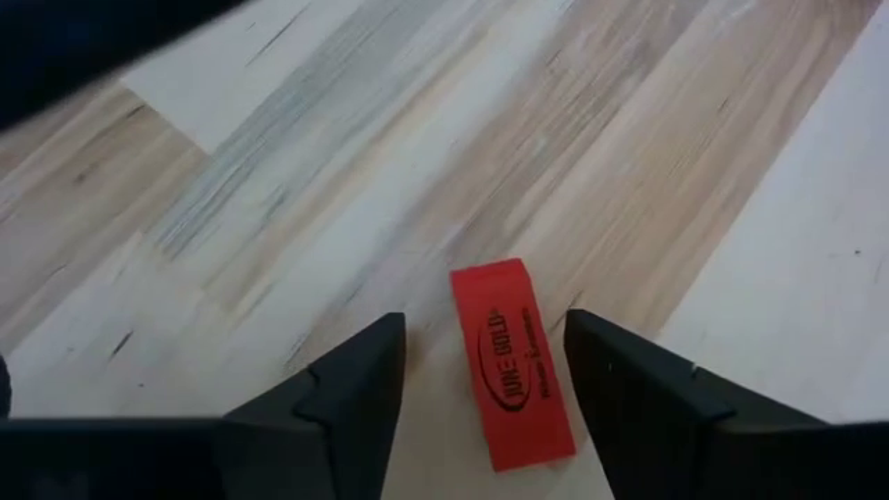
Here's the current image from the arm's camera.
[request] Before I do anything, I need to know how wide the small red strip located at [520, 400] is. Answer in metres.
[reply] Around 0.020 metres
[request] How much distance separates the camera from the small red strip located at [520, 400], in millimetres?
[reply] Around 108 millimetres
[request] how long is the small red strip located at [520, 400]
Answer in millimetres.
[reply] Around 49 millimetres
